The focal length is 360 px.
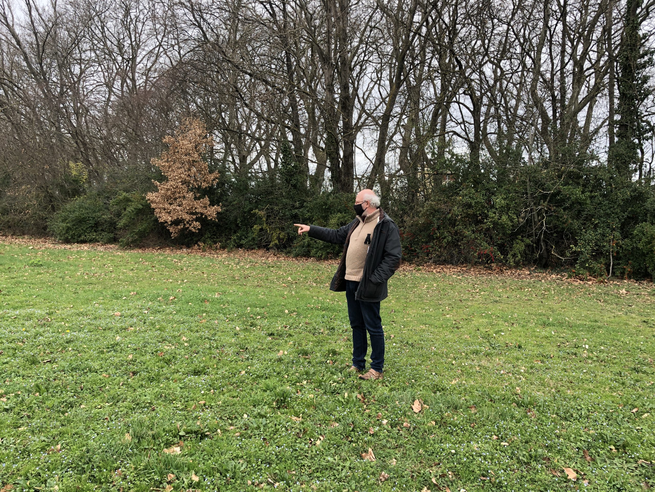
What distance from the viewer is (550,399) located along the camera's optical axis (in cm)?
373

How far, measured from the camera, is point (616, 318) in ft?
23.3

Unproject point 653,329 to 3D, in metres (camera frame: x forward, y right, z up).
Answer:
(6.38, 5.77, -1.47)

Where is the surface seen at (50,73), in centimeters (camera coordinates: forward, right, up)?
(2211, -1698, 1057)

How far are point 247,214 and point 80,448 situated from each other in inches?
590

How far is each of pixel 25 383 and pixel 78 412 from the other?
0.94m

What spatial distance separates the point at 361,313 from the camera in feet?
13.4

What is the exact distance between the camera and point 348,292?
4.08m

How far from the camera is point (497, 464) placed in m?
2.76

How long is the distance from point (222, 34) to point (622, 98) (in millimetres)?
15897

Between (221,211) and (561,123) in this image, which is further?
(221,211)

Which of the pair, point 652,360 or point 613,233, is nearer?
point 652,360

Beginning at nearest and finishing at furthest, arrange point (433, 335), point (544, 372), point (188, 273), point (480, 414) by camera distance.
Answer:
1. point (480, 414)
2. point (544, 372)
3. point (433, 335)
4. point (188, 273)

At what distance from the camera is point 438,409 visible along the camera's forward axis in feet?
11.6

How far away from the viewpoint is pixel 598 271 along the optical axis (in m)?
11.8

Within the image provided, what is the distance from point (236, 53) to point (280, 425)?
1455cm

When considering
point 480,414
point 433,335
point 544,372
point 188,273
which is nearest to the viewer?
point 480,414

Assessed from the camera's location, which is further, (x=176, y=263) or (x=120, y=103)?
(x=120, y=103)

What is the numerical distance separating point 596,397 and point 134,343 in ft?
18.2

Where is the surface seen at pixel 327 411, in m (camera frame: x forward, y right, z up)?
(3.46, 0.00, -1.58)

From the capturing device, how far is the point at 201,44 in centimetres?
1462

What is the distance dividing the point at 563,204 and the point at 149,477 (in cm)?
1429

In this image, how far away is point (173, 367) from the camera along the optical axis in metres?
4.19
